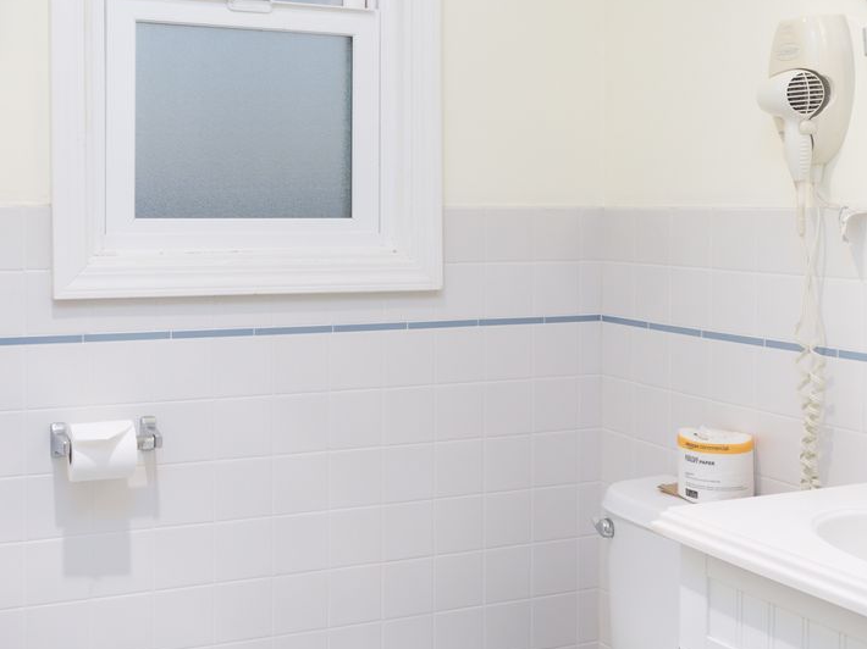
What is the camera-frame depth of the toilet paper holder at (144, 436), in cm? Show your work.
Opposite edges: (49, 443), (161, 434)
Actual span parallel to the image plane ≈ 19.9 cm
Apparent span = sqrt((161 - 49)^2 + (443 - 434)^2) = 112 px
Focal length ≈ 1130 px
Distance = focal length * actual span / apparent span = 1130 * 19.9 / 112 = 200.8 cm
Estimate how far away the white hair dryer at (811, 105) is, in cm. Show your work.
Opposite edges: (839, 14), (801, 188)
Actual span parallel to the image plane ≈ 28.7 cm
Apparent span = sqrt((839 - 801)^2 + (188 - 14)^2) = 178 px
Distance = focal length * actual span / apparent span = 1130 * 28.7 / 178 = 182.2 cm
